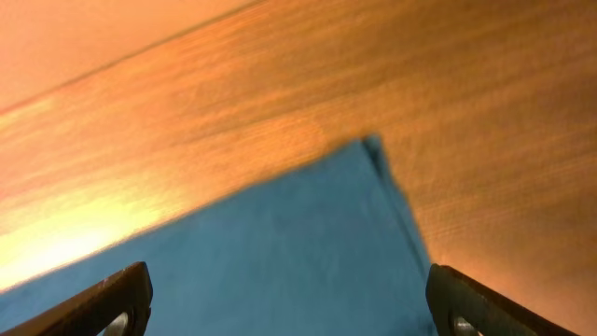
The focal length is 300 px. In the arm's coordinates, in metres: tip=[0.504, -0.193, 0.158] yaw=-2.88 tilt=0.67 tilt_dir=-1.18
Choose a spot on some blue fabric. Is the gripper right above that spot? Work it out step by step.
Blue fabric: pixel (297, 260)
Where the gripper would land: (316, 255)
Error right in the picture ≈ -0.016 m
Error up in the picture ≈ -0.005 m
Picture right, in the arm's axes = (cos(yaw), sin(yaw)) = (cos(-2.88), sin(-2.88)) = (-0.966, -0.259)
Picture up, in the arm's axes = (-sin(yaw), cos(yaw)) = (0.259, -0.966)
Move = error right · picture right + error up · picture up = -0.016 · (-0.966, -0.259) + (-0.005) · (0.259, -0.966) = (0.014, 0.009) m
Target = tip + move = (0.504, -0.193) + (0.014, 0.009) = (0.518, -0.184) m
Length of the move = √(0.014² + 0.009²) = 0.017 m
Lined up (within 0.02 m)? 0.017 < 0.02, so yes
